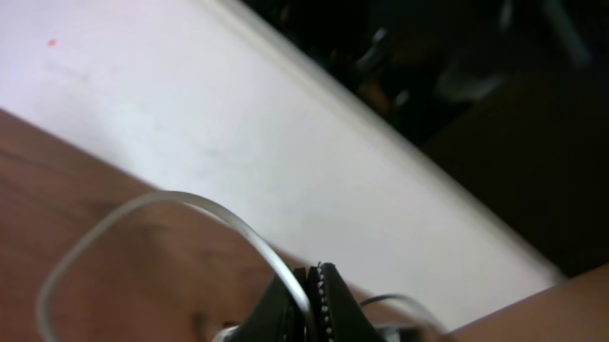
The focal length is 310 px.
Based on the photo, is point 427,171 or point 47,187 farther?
point 427,171

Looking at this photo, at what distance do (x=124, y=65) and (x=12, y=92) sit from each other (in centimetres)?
20.1

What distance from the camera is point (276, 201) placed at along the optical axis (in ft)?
2.124

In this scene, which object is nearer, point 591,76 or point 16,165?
point 16,165

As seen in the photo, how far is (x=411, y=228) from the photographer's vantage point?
0.708m

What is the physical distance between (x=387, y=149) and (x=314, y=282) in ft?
1.705

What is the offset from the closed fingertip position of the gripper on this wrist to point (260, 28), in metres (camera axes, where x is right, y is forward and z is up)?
(-0.067, 0.359, 0.246)

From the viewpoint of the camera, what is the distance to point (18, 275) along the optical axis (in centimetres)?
39.3

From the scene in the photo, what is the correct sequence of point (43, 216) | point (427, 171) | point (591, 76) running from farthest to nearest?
point (591, 76)
point (427, 171)
point (43, 216)

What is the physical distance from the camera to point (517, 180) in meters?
0.917

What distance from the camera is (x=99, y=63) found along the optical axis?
469 millimetres

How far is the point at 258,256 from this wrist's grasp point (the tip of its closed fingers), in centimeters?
62.0

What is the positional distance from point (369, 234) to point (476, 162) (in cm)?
53.6

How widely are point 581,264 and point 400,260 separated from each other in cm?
51.3

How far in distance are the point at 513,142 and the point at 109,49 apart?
1.066 metres

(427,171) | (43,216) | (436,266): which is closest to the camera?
(43,216)

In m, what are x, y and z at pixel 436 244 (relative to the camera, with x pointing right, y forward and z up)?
(0.315, 0.747, -0.178)

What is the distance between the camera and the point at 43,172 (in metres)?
0.490

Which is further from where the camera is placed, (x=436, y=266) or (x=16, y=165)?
(x=436, y=266)

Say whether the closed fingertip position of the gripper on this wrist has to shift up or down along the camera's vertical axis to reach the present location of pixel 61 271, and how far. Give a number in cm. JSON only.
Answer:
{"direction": "down", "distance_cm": 10.5}

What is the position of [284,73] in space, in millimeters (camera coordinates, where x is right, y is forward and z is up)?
(-35, 480, 152)

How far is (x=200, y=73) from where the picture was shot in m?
0.478

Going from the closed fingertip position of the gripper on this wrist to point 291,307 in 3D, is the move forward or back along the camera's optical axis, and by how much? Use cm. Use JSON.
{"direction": "back", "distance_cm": 2.2}

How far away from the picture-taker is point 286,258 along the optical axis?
0.741 metres

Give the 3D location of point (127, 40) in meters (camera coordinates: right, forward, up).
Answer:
(-0.262, 0.448, 0.192)

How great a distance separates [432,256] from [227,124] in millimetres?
593

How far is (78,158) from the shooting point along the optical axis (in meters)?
0.545
